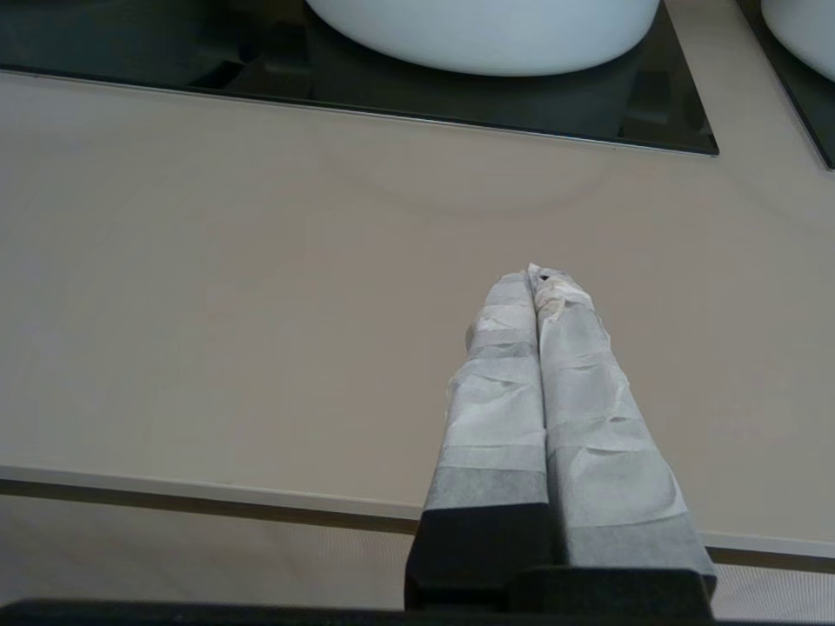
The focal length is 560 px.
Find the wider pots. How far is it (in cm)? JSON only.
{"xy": [485, 30], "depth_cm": 41.1}
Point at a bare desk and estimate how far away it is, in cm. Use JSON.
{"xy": [190, 303], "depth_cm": 29.5}
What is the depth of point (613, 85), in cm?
46.1
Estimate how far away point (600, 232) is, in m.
0.351
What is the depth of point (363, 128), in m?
0.401
